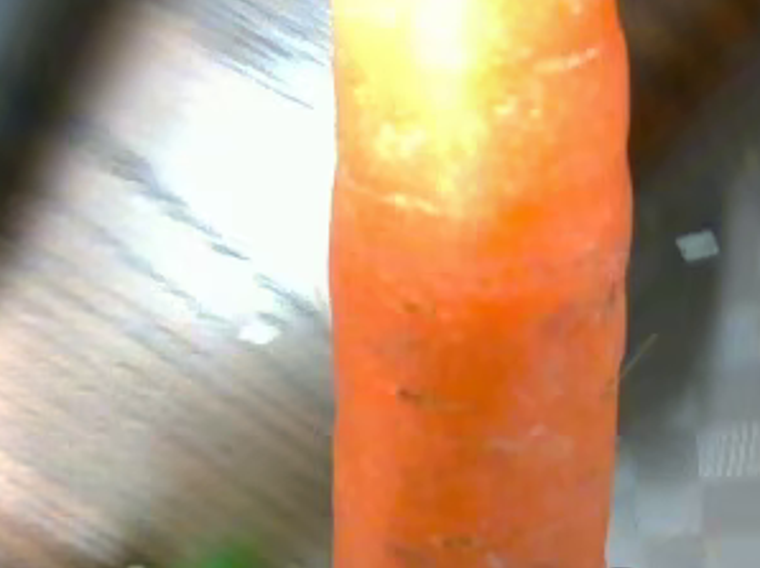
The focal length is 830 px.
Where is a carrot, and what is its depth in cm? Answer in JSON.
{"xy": [480, 235], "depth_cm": 6.5}
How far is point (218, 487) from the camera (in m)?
0.173
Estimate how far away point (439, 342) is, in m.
0.067
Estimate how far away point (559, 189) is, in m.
0.065
